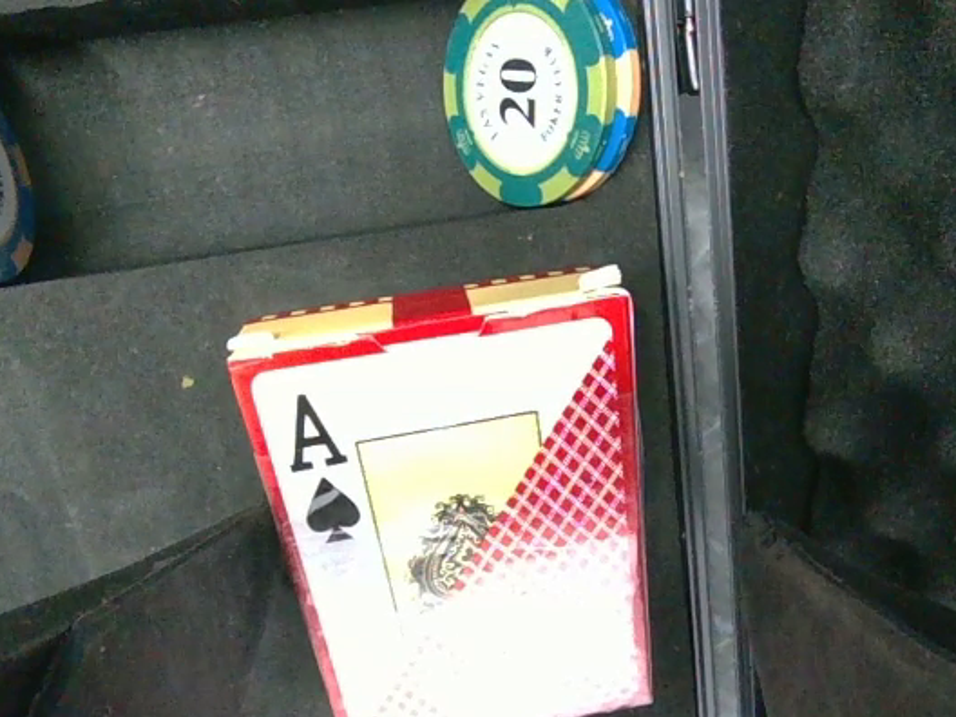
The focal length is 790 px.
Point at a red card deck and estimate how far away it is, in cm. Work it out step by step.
Pixel: (440, 399)
Edges: (284, 545), (637, 474)
Apparent span = sqrt((637 - 284)**2 + (545 - 474)**2) = 360 px
True span ~ 6.5 cm
Depth = focal length * true span / apparent span = 790 * 6.5 / 360 = 14.3 cm
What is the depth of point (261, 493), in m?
0.149
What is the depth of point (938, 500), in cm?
14.3
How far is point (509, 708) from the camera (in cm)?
16.1
